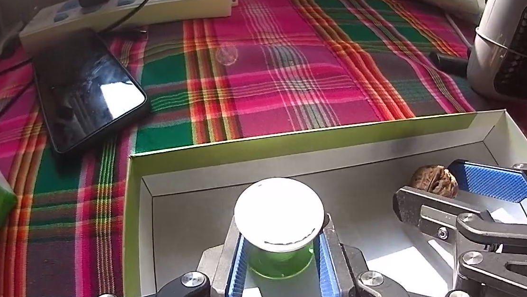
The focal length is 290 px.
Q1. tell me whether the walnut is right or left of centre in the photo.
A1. Right

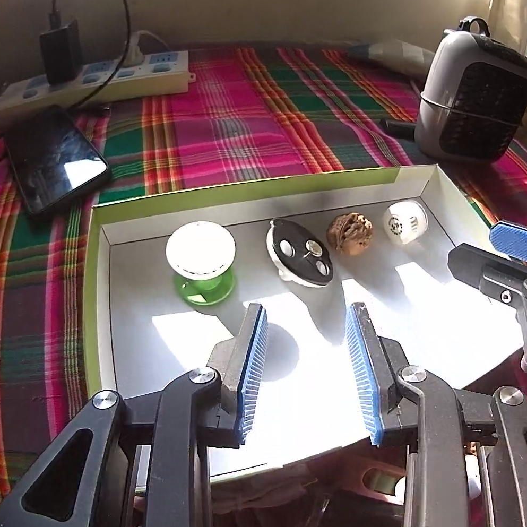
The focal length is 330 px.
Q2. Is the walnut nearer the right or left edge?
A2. Right

